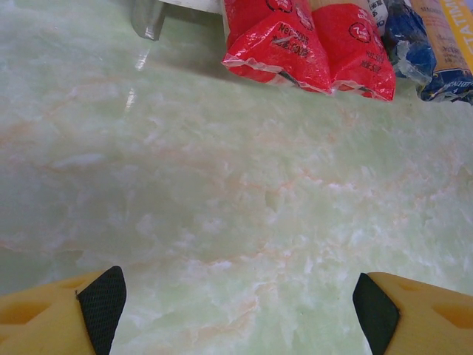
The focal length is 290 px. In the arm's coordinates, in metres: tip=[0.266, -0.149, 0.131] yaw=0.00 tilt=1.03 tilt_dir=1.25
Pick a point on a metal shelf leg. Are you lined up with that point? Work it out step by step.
Metal shelf leg: pixel (148, 18)
Going straight down, the gripper lands at: (157, 289)
Gap right in the image ~ -0.041 m
Gap up in the image ~ 0.205 m
Image right, in the arm's axes = (cos(yaw), sin(yaw)) = (cos(0.00), sin(0.00)) = (1.000, 0.000)
Image up, in the arm's axes = (-sin(yaw), cos(yaw)) = (0.000, 1.000)
Move = gap right * image right + gap up * image up = -0.041 * (1.000, 0.000) + 0.205 * (0.000, 1.000) = (-0.041, 0.205) m
Goal = tip + move = (0.266, -0.149) + (-0.041, 0.205) = (0.225, 0.056) m
Length of the move = sqrt((-0.041)**2 + 0.205**2) = 0.209 m
Lined up (within 0.02 m)? 0.209 >= 0.02, so no
